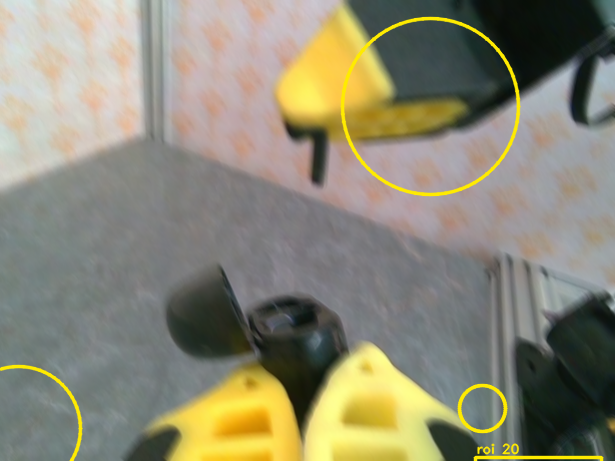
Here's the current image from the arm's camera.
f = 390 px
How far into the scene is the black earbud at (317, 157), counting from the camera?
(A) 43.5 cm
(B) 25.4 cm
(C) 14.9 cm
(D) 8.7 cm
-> C
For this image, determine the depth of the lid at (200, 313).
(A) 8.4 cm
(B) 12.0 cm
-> A
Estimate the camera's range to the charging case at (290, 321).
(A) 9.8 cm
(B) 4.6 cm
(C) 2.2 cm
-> A
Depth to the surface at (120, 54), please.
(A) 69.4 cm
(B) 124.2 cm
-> A
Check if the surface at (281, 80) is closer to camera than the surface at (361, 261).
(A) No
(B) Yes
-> B
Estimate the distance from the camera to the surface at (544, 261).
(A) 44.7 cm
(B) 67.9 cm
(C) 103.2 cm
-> B
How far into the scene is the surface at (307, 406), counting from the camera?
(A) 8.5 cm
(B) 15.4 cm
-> A
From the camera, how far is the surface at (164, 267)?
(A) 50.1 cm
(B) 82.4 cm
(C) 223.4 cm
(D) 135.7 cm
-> A
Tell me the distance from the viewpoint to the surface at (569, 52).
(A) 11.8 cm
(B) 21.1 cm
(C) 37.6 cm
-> A
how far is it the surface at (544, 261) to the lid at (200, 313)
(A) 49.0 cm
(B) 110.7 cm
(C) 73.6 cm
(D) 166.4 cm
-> C
